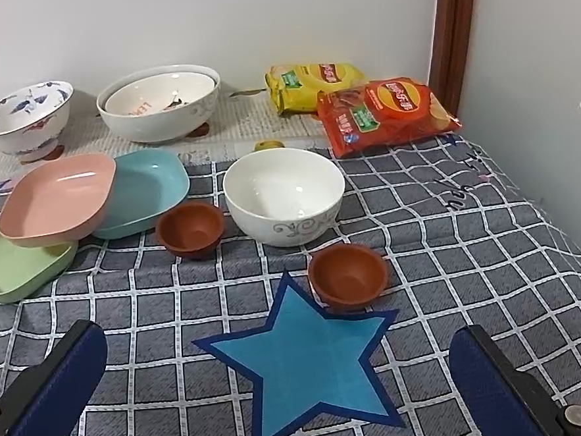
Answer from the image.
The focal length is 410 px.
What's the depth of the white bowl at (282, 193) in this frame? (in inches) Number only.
18
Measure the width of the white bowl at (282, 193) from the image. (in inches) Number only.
5
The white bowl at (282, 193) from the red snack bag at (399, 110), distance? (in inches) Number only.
9
